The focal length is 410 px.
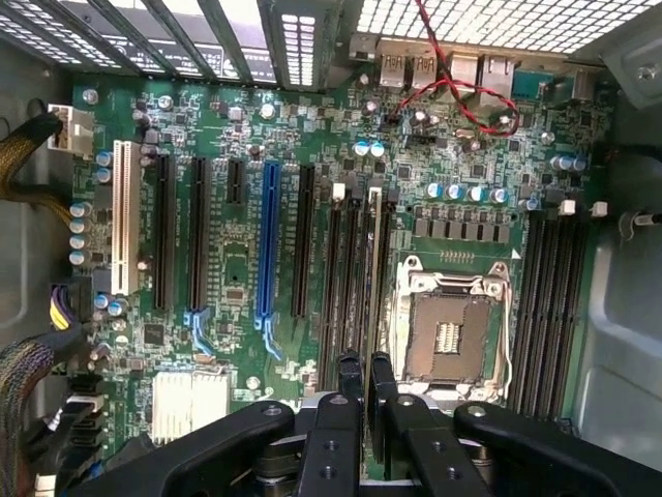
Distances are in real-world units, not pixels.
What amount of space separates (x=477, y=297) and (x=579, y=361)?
0.084 metres

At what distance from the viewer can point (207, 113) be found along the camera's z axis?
23.6 cm

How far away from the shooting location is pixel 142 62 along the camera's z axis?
21.1 cm

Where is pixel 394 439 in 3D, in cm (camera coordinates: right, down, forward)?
(1.6, 4.6, 10.1)

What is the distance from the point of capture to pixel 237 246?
0.246m

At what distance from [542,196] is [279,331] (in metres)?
0.185

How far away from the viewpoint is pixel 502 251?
10.07 inches

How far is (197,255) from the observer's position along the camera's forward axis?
0.773ft

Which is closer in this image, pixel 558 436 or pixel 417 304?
pixel 558 436

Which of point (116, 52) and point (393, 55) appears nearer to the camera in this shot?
point (116, 52)

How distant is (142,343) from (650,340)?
292 millimetres

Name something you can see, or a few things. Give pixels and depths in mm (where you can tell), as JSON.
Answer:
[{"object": "ram", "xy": [371, 269]}, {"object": "socket", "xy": [450, 330], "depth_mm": 258}]

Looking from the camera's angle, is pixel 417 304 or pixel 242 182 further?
pixel 417 304

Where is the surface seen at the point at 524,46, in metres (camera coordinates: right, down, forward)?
(0.097, -0.103, 0.201)

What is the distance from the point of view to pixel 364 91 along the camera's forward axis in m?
0.239

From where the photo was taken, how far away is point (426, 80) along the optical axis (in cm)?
22.5

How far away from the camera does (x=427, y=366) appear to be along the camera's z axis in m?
0.259

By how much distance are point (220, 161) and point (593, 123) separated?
0.755 ft
